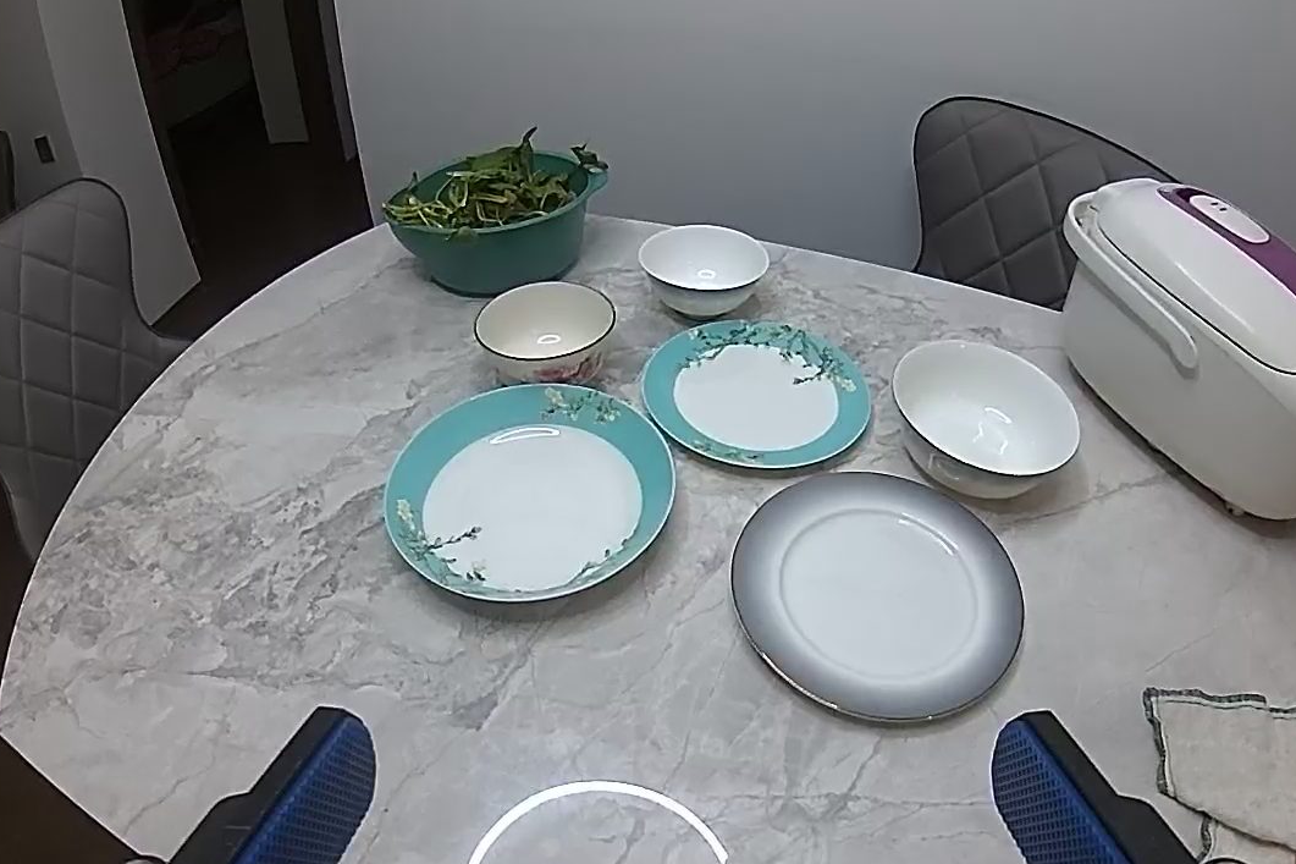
Does the teal-rimmed plate located at 524,495 span less than 50 centimetres in width? Reply YES or NO.
YES
Using the teal-rimmed plate located at 524,495 as the anchor, say whether the large white appliance located at 1203,329 is right or left of it in the image.
Right
Horizontally, relative to the teal-rimmed plate located at 524,495, is the white shallow dish located at 877,594 left or right in the picture?
Right
Toward the white bowl located at 986,423, does the white shallow dish located at 877,594 need to move up or down in the image?
Up
